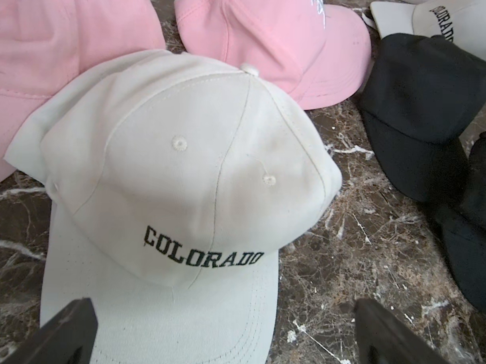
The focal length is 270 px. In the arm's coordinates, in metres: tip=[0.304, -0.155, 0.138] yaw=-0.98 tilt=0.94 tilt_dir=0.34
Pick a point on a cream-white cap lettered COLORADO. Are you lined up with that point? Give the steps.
Cream-white cap lettered COLORADO: at (175, 170)
Spot straight below the gripper: (176, 301)
Offset right in the picture ~ -0.016 m
Offset up in the picture ~ 0.065 m
Picture right, in the arm's axes = (cos(yaw), sin(yaw)) = (cos(-0.98), sin(-0.98)) = (0.557, -0.830)
Picture up, in the arm's axes = (-sin(yaw), cos(yaw)) = (0.830, 0.557)
Move = offset right * picture right + offset up * picture up = -0.016 * (0.557, -0.830) + 0.065 * (0.830, 0.557) = (0.045, 0.049) m
Goal = tip + move = (0.304, -0.155) + (0.045, 0.049) = (0.349, -0.106) m
Length of the move = sqrt(0.045**2 + 0.049**2) = 0.067 m
Lined up (within 0.02 m)? 0.067 >= 0.02, so no
